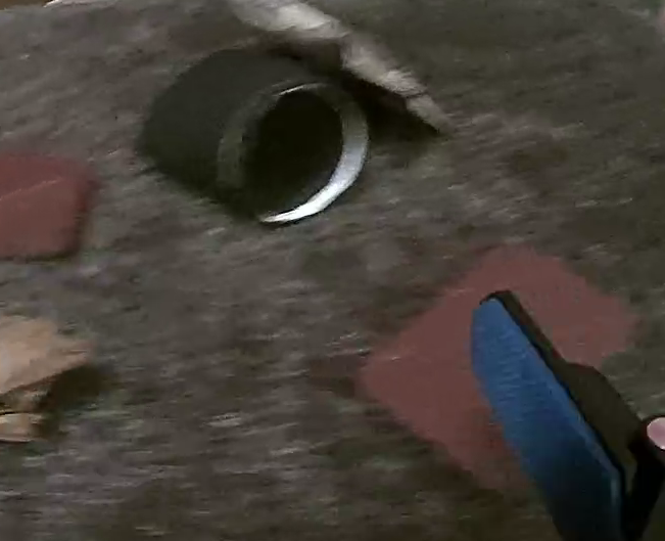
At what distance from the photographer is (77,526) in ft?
0.54

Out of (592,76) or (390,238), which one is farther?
(592,76)

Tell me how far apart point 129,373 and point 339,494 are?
0.263 feet

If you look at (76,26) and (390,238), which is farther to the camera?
(76,26)

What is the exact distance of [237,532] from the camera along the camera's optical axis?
6.72 inches

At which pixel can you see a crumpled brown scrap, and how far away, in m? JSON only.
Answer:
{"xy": [4, 378], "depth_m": 0.164}

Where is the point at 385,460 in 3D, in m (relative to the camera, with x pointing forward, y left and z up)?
(0.190, -0.018, -0.059)

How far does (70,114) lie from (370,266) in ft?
0.58

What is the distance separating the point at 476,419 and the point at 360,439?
0.04 m

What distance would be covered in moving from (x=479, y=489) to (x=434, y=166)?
0.512ft

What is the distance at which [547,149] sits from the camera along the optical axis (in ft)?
0.98

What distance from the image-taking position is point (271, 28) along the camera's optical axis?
9.91 inches

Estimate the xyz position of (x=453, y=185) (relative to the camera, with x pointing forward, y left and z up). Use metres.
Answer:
(0.281, -0.055, 0.036)

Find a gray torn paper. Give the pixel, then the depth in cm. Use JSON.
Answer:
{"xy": [322, 38], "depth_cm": 23.2}

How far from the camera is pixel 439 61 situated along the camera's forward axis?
357 mm

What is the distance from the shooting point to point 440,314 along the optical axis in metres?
0.21

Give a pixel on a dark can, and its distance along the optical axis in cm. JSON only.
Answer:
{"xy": [262, 140], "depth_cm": 23.0}

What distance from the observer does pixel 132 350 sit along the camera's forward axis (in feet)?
0.69

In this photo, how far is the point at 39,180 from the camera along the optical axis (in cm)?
24.8

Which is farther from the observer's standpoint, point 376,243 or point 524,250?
point 376,243
